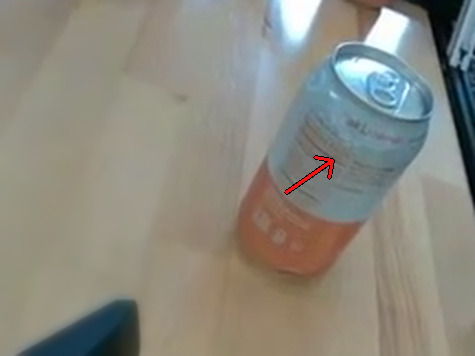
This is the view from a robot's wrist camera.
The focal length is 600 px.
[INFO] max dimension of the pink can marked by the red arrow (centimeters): 13.0
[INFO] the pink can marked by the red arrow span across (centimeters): 6.1
